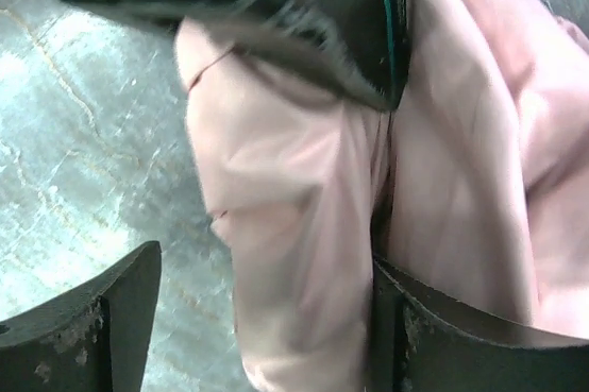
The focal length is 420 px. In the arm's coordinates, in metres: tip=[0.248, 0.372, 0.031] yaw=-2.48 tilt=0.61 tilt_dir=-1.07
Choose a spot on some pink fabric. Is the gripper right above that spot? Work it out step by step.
Pink fabric: pixel (485, 159)
Going straight down, the gripper lands at: (251, 252)
Error right in the image ≈ 0.051 m
Error up in the image ≈ 0.041 m
Image right, in the arm's axes = (cos(yaw), sin(yaw)) = (cos(-2.48), sin(-2.48)) = (-0.789, -0.614)
Image up, in the arm's axes = (-sin(yaw), cos(yaw)) = (0.614, -0.789)
Move = error right × image right + error up × image up = 0.051 × (-0.789, -0.614) + 0.041 × (0.614, -0.789) = (-0.015, -0.064) m
New position = tip + move = (0.248, 0.372) + (-0.015, -0.064) = (0.233, 0.308) m
Length of the move = √((-0.015)² + (-0.064)²) = 0.066 m
Lined up (within 0.02 m)? 0.066 ≥ 0.02, so no
